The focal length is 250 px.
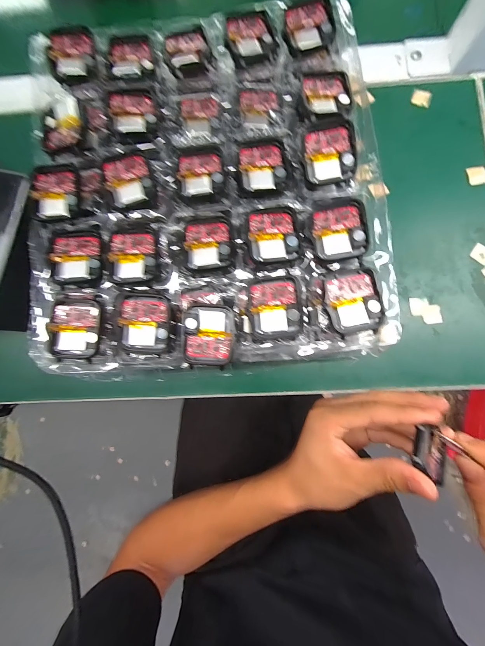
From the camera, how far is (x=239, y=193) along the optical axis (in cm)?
18.9

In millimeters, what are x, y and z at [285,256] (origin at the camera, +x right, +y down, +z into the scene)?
(31, -47, 179)

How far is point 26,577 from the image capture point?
89.3 cm

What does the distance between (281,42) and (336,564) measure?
0.500 meters

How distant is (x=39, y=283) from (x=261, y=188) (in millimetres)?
182

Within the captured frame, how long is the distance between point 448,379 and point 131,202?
0.976 feet

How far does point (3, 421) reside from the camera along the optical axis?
83.2 cm

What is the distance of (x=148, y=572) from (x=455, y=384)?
37.2cm

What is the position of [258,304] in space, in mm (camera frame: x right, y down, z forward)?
(11, -13, 179)

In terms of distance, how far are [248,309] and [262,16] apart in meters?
0.234

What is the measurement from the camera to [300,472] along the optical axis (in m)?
0.223

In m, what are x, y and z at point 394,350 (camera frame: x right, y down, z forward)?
(0.137, 0.025, 0.228)

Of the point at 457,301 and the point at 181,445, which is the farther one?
the point at 181,445

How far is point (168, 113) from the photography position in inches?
8.09

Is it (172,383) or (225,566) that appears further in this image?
(225,566)

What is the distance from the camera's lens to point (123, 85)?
0.202 metres

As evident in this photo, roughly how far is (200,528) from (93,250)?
0.294 m

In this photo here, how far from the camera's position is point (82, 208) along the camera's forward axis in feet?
0.648

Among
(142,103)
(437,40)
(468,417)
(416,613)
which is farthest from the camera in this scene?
(468,417)

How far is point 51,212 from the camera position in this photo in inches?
7.52

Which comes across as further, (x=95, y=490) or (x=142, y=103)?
(x=95, y=490)

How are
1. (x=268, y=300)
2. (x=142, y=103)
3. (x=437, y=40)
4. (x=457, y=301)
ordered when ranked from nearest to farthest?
(x=268, y=300)
(x=142, y=103)
(x=457, y=301)
(x=437, y=40)

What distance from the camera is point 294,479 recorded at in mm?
229
